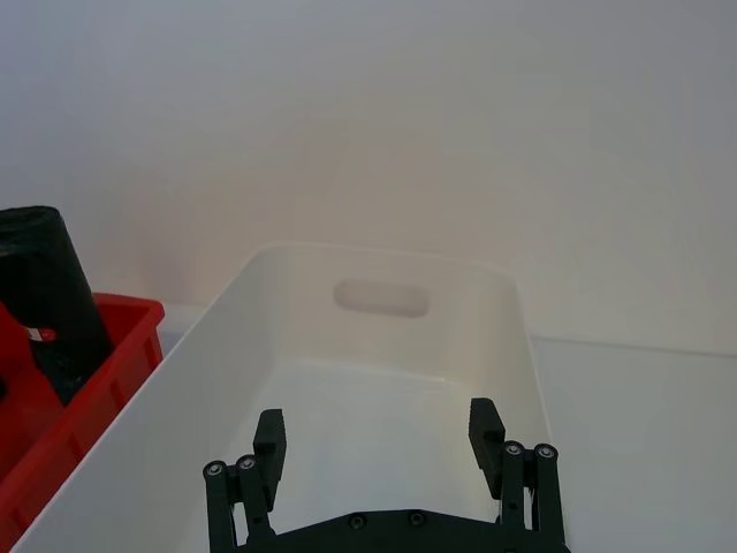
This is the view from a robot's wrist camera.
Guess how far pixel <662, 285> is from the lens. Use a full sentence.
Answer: Pixel <662, 285> lies at roughly 39.8 cm from the camera.
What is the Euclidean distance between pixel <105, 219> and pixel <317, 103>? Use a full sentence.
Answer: A straight line from pixel <105, 219> to pixel <317, 103> would be 24.1 cm long.
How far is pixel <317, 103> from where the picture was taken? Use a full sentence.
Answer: The range from the camera to pixel <317, 103> is 35.3 cm.
